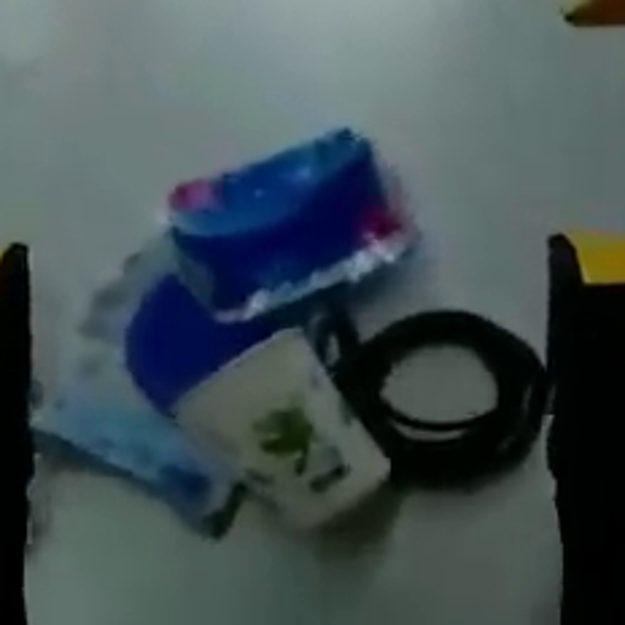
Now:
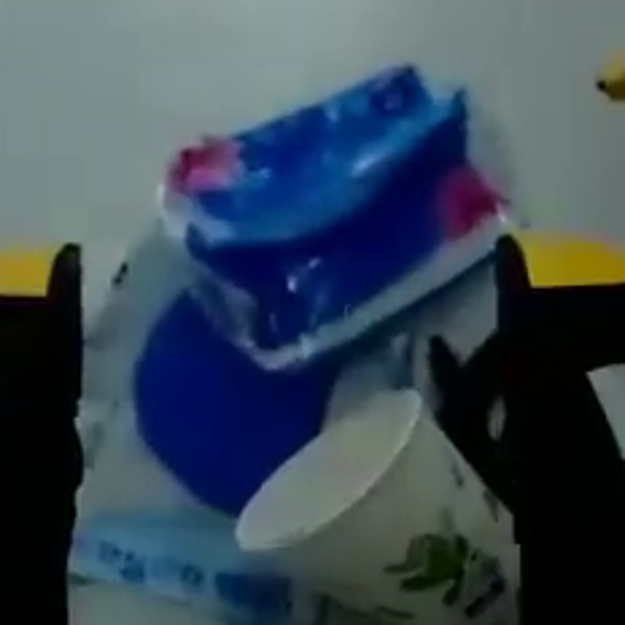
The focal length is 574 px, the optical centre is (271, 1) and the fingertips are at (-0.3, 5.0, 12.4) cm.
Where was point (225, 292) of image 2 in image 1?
[194, 270]
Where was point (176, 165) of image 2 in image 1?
[173, 192]
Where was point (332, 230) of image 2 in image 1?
[273, 229]
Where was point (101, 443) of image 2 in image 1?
[99, 369]
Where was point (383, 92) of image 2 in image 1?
[328, 144]
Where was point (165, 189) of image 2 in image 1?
[166, 204]
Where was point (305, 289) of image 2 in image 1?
[251, 269]
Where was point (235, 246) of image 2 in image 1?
[198, 238]
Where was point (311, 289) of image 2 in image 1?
[255, 269]
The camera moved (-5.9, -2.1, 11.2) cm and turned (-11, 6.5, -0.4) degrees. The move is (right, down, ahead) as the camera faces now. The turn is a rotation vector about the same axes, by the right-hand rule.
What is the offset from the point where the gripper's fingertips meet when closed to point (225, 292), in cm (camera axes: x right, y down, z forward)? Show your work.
Same point in image 1: (194, 270)
Lens distortion: significant, but it mostly cancels in the depth
Without the rotation = (194, 270) rotated by (11, -6.5, 0.4) degrees = (132, 149)
Parallax in y = 149 − 292 = -143 px
Pixels from centre = 149 − 1 = 148 px
Depth = (focal length × move down − pixels from centre × move ahead) / parallax = (574 × (-2.1) − 148 × 11.2) / (-143) = (-1205.4 − 1657.6) / (-143) = -2863 / (-143) = 20.0 cm
Right of the camera ≈ -1.8 cm
Down from the camera ≈ 11.2 cm
From the fingertips = (right, down, depth) − fingertips = (-1.8, 11.2, 20.0) − (-0.3, 5.0, 12.4) = (-1.5, 6.2, 7.6) cm
Between the fingers? no
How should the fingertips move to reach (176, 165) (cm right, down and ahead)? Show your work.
Same point in image 1: (173, 192)
Lens distortion: small
Without the rotation = (173, 192) rotated by (11, -6.5, 0.4) degrees = (109, 78)
Parallax in y = 78 − 165 = -87 px
Pixels from centre = 78 − 1 = 77 px
Depth = (focal length × move down − pixels from centre × move ahead) / parallax = (574 × (-2.1) − 77 × 11.2) / (-87) = (-1205.4 − 862.4) / (-87) = -2067.8 / (-87) = 23.8 cm
Right of the camera ≈ -4.1 cm
Down from the camera ≈ 7.1 cm
From the fingertips = (right, down, depth) − fingertips = (-4.1, 7.1, 23.8) − (-0.3, 5.0, 12.4) = (-3.8, 2.1, 11.4) cm
Between the fingers? no
